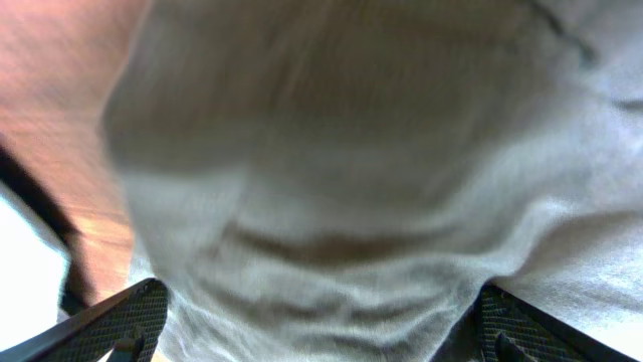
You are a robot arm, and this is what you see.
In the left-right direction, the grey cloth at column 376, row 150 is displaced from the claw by 12 mm to the right.
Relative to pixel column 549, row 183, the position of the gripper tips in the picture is lower.
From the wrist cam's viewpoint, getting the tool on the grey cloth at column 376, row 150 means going up.
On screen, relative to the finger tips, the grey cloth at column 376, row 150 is higher.
